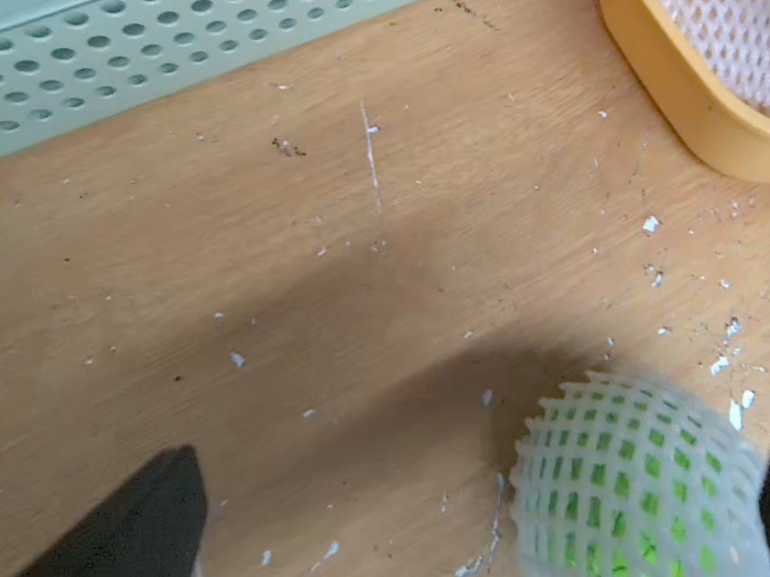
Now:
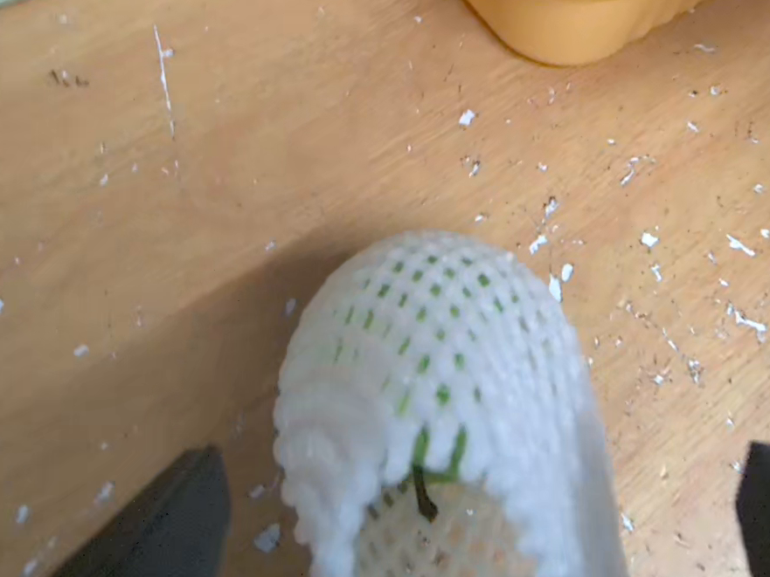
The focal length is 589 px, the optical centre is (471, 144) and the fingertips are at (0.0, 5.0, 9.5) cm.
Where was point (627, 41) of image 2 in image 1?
out of view
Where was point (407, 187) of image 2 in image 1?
[594, 290]
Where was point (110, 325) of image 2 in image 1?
[332, 392]
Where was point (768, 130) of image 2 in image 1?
out of view
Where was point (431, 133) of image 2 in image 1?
[616, 236]
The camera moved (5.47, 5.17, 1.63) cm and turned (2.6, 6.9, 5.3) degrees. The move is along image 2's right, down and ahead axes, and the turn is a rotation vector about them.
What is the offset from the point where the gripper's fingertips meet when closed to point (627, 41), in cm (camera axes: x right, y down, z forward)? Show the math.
Match in image 1: out of view, so can't triangulate
Estimated depth ≈ 27.5 cm
Right of the camera ≈ 7.3 cm
Down from the camera ≈ -4.5 cm
Offset = (right, down, depth) − fingertips = (7.3, -4.5, 27.5) − (0.0, 5.0, 9.5) = (7.3, -9.5, 18.0) cm
Would the fingertips close on that exact spot? no
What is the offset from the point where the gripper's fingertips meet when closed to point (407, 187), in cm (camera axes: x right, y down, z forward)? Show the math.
Match in image 1: (594, 290)
Lens distortion: small
With the camera's turn undone = (594, 290) rotated by (-2.6, -6.9, -5.3) degrees = (537, 307)
Shift in x = 537 − 407 = 130 px
Pixels from centre = 537 − 471 = 66 px
Depth = (focal length × move right − pixels from centre × move ahead) / shift = (589 × 5.47 − 66 × 1.63) / 130 = (3221.83 − 107.58) / 130 = 3114.25 / 130 = 24.0 cm
Right of the camera = (x − centre x) × depth / focal length = (407 − 471) × 24.0 / 589 = -2.6 cm
Down from the camera = (y − centre y) × depth / focal length = (187 − 144) × 24.0 / 589 = 1.8 cm
Offset = (right, down, depth) − fingertips = (-2.6, 1.8, 24.0) − (0.0, 5.0, 9.5) = (-2.6, -3.2, 14.5) cm
Would the fingertips close on that exact spot? no
